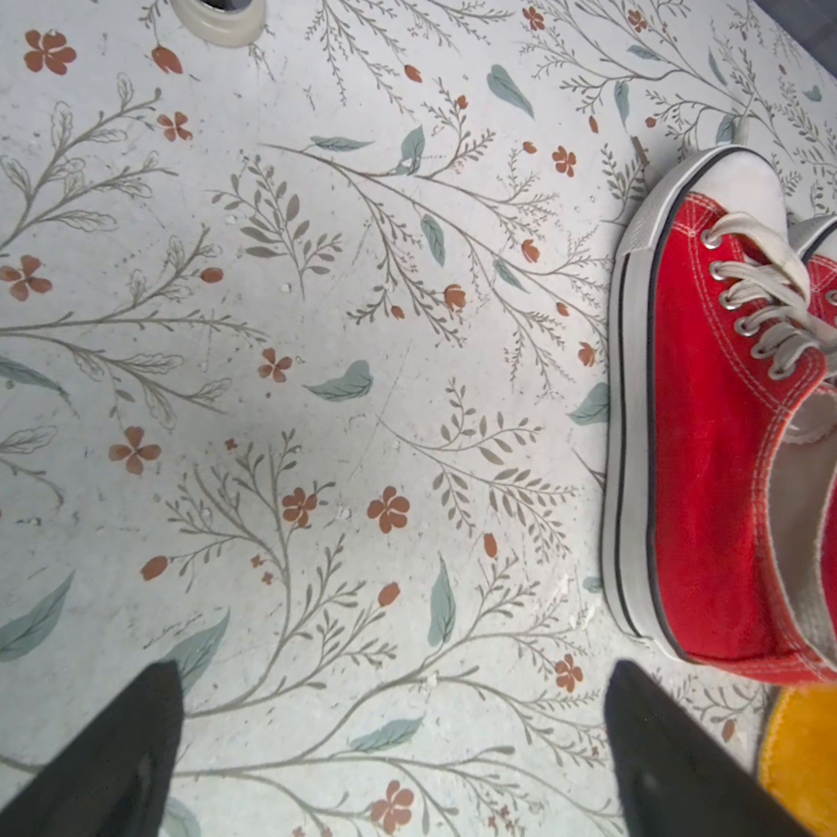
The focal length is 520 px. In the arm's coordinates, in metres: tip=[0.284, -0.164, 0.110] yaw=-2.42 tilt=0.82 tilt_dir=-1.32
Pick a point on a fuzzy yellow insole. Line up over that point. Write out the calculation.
Fuzzy yellow insole: at (831, 775)
Where the gripper would land: (265, 614)
Offset right in the image ~ 0.301 m
Offset up in the image ~ -0.092 m
Image right, in the arm's axes = (cos(yaw), sin(yaw)) = (cos(-2.42), sin(-2.42)) = (-0.751, -0.661)
Image up, in the arm's axes = (-sin(yaw), cos(yaw)) = (0.661, -0.751)
Move = offset right * image right + offset up * image up = 0.301 * (-0.751, -0.661) + (-0.092) * (0.661, -0.751) = (-0.287, -0.130) m
Goal = tip + move = (0.284, -0.164) + (-0.287, -0.130) = (-0.003, -0.294) m
Length of the move = sqrt((-0.287)**2 + (-0.130)**2) = 0.315 m
Already lined up (within 0.02 m)? 0.315 >= 0.02, so no
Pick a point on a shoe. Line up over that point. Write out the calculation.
Shoe: at (732, 426)
Where the gripper would land: (265, 614)
Offset right in the image ~ 0.174 m
Offset up in the image ~ 0.064 m
Image right, in the arm's axes = (cos(yaw), sin(yaw)) = (cos(-2.42), sin(-2.42)) = (-0.751, -0.661)
Image up, in the arm's axes = (-sin(yaw), cos(yaw)) = (0.661, -0.751)
Move = offset right * image right + offset up * image up = 0.174 * (-0.751, -0.661) + 0.064 * (0.661, -0.751) = (-0.088, -0.163) m
Goal = tip + move = (0.284, -0.164) + (-0.088, -0.163) = (0.196, -0.327) m
Length of the move = sqrt((-0.088)**2 + (-0.163)**2) = 0.185 m
Already lined up (within 0.02 m)? 0.185 >= 0.02, so no
